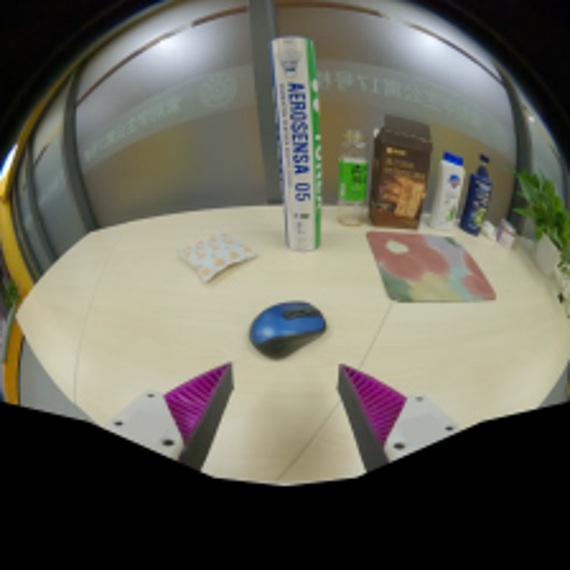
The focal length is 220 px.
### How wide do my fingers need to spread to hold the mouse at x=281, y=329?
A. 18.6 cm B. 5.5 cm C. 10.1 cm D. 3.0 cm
B

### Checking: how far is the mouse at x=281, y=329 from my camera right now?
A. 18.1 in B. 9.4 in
B

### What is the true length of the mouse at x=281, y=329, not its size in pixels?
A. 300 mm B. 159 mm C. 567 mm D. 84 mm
D

